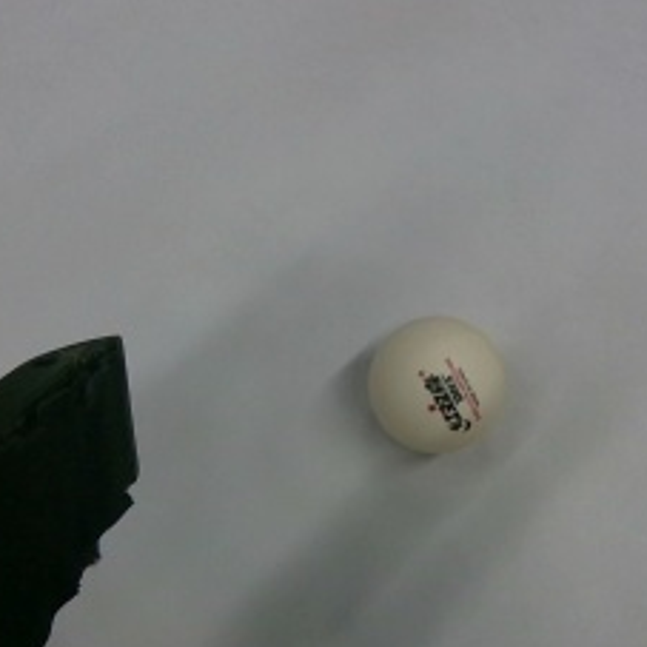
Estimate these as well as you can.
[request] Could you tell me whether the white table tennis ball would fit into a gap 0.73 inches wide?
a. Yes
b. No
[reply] b.
